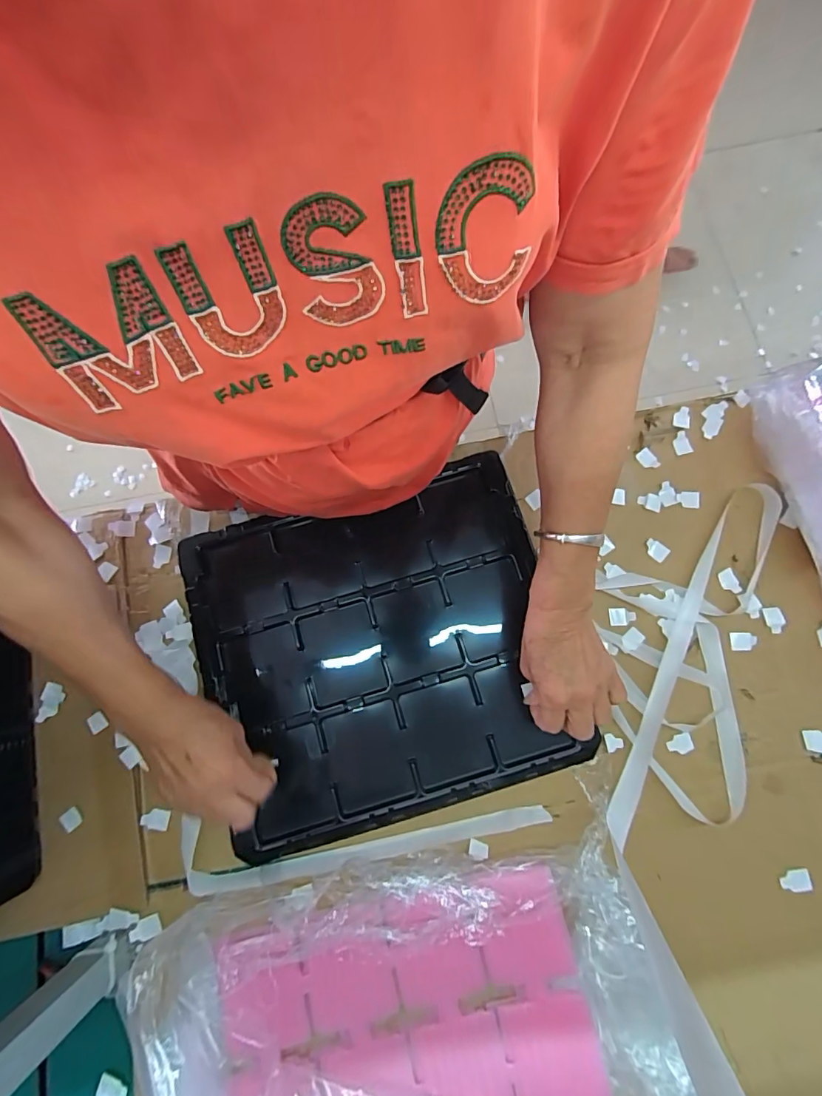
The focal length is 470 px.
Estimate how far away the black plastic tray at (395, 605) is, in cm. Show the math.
Endpoints: (232, 849), (598, 736)
Actual span: about 40.3 cm
Span in pixels = sqrt((598 - 232)^2 + (849 - 736)^2) = 383 px
Distance from the camera = focal length * actual span / span in pixels = 470 * 40.3 / 383 = 49.5 cm
